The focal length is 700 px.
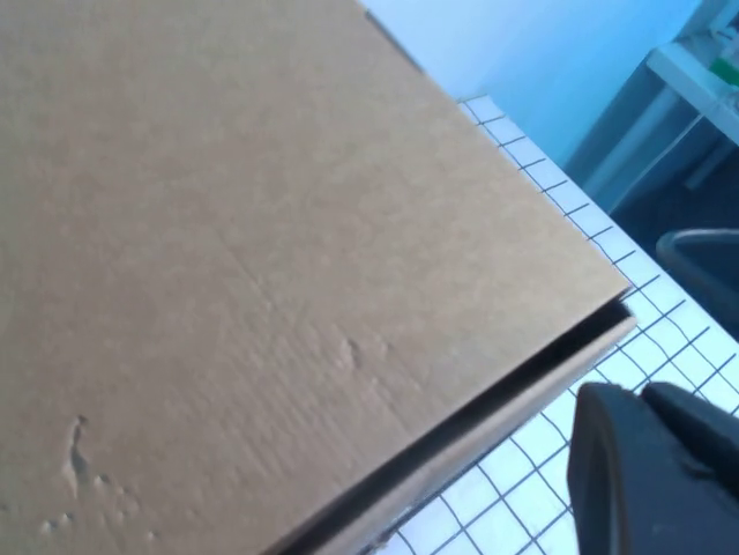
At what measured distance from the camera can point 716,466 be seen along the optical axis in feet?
0.294

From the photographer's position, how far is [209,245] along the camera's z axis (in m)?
0.245

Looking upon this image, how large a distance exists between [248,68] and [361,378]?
0.152 m

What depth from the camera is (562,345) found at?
0.282m

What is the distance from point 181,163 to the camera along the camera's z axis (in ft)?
0.859

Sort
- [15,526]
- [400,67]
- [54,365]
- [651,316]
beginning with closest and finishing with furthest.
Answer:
[15,526] < [54,365] < [400,67] < [651,316]

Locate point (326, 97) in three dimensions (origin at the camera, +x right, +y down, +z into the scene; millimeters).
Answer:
(-21, -83, 315)

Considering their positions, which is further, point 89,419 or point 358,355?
point 358,355

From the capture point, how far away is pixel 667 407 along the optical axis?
10.6cm

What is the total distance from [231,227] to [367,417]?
0.084 meters

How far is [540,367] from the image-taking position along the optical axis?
0.271 meters

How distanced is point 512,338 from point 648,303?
1.831ft

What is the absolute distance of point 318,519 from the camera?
20.6 cm

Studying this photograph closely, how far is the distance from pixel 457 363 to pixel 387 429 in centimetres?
4.2

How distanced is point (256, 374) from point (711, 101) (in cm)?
112.4

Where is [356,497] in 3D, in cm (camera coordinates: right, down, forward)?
(-0.5, 6.5, 21.3)

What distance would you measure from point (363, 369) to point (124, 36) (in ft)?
0.568

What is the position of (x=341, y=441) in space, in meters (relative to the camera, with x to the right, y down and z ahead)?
(-0.010, 0.049, 0.221)

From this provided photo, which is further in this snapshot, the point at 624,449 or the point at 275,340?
the point at 275,340

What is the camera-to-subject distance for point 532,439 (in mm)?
600

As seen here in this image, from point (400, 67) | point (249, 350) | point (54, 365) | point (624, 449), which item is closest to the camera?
point (624, 449)

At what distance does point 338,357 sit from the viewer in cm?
23.9

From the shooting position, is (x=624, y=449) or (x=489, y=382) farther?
(x=489, y=382)
